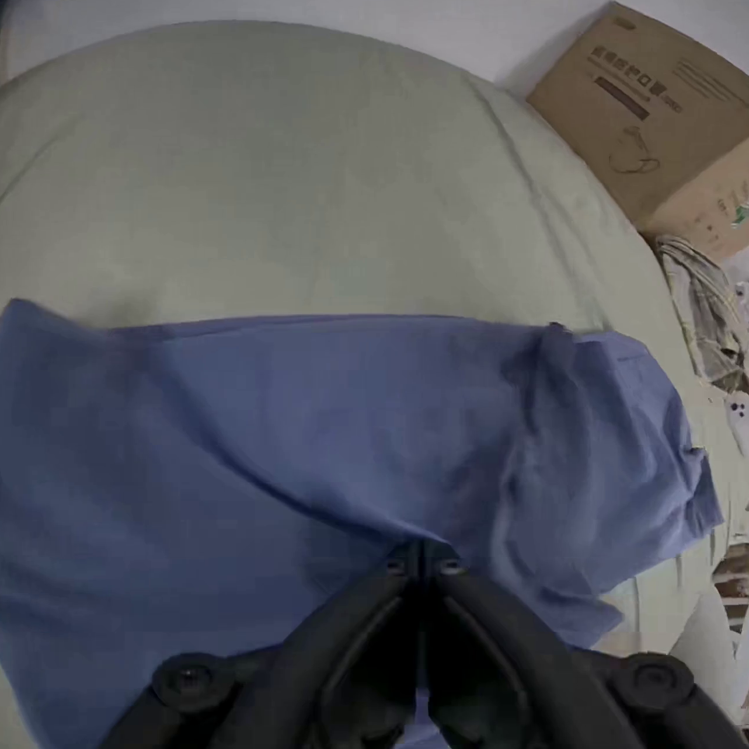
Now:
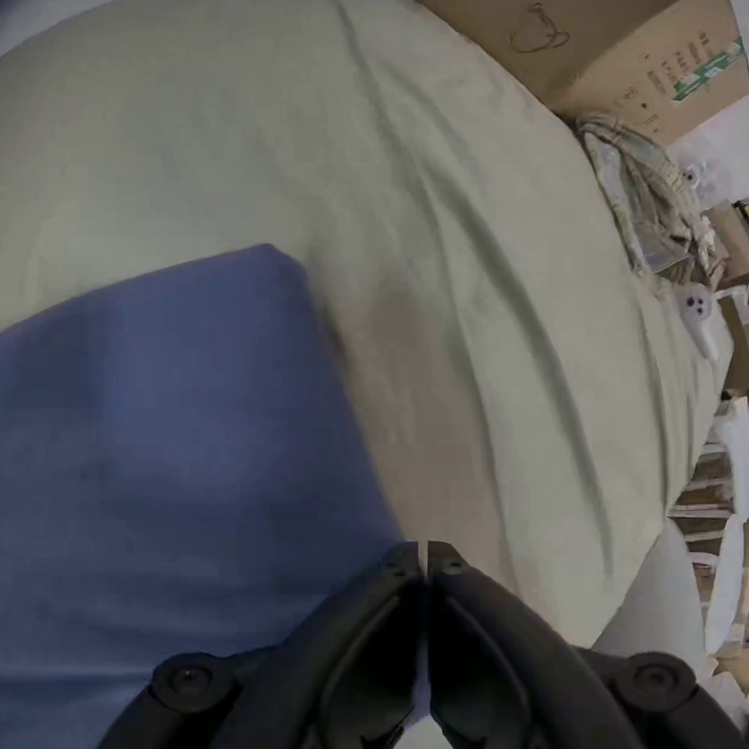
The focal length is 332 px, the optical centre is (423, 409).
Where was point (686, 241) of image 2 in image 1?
[735, 354]
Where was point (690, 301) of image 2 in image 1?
[734, 406]
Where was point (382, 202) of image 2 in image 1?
[567, 312]
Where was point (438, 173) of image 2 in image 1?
[590, 293]
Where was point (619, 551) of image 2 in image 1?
[684, 587]
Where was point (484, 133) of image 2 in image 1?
[605, 258]
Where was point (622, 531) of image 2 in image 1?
[685, 572]
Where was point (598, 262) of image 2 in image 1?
[675, 371]
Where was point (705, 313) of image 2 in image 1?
[745, 417]
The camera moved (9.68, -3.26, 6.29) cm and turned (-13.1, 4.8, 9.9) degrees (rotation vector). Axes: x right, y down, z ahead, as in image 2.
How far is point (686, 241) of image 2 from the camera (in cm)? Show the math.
In image 1: (735, 354)
Lens distortion: too large to triangulate
Depth by eye ≈ 41.9 cm
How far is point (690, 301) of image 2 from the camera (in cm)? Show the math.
In image 1: (734, 406)
Lens distortion: too large to triangulate
Depth by eye ≈ 38.4 cm
